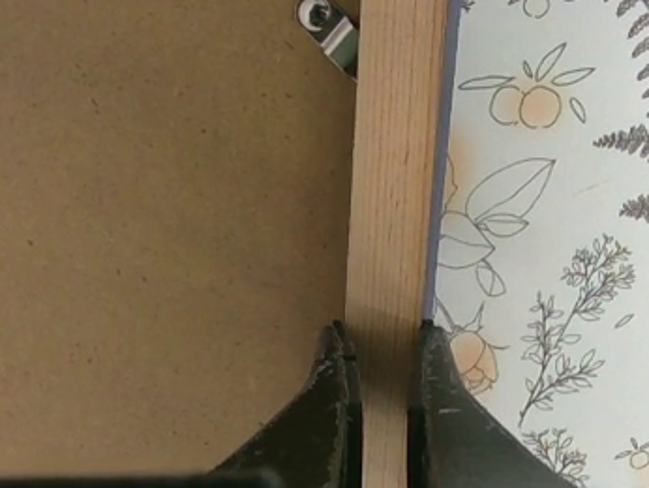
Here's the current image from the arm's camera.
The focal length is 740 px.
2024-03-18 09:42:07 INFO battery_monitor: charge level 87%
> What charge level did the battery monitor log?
The battery monitor logged a charge level of 87%.
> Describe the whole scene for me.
A dark gripper is at the bottom of the view, with its two fingers on either side of a light wooden strip. To the left is a flat brown panel with a small metal clip near the top, and to the right is a white surface printed with line drawings of plants and pale orange fruit or flowers.
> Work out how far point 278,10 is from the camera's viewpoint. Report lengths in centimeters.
14.7 cm.
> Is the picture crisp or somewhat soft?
It is somewhat soft, with fine details slightly blurred.
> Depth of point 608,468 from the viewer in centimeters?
20.4 cm.
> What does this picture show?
It shows a gripper's dark fingers around a wooden strip that runs along the edge of a brown panel, beside a white surface with a botanical print.
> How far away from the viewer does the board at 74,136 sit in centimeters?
15.9 cm.
